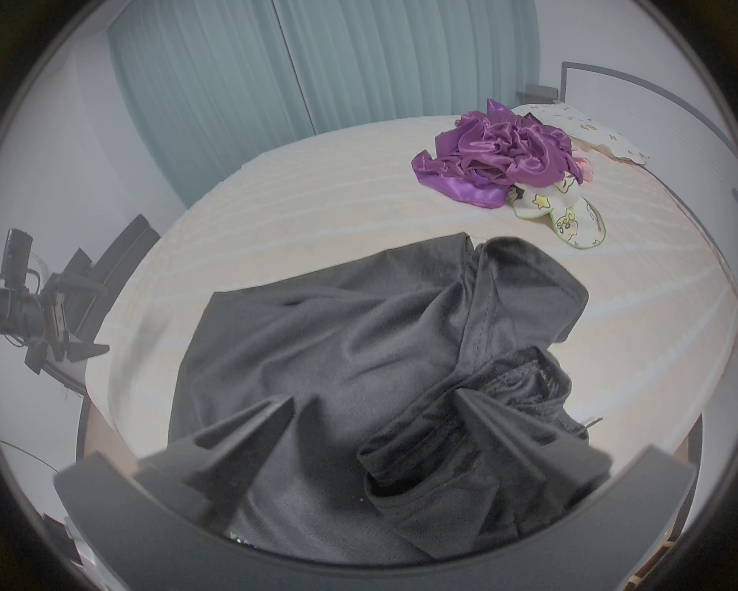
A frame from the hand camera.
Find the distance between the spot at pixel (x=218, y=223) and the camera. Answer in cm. roughly 38.5 cm
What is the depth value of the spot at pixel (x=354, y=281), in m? roughly 0.174 m
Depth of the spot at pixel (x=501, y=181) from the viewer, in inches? roughly 7.9 in
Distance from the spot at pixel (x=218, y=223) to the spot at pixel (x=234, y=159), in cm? roughly 152.1 cm
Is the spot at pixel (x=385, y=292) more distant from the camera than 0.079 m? yes
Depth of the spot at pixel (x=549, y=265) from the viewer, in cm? roughly 10.7 cm
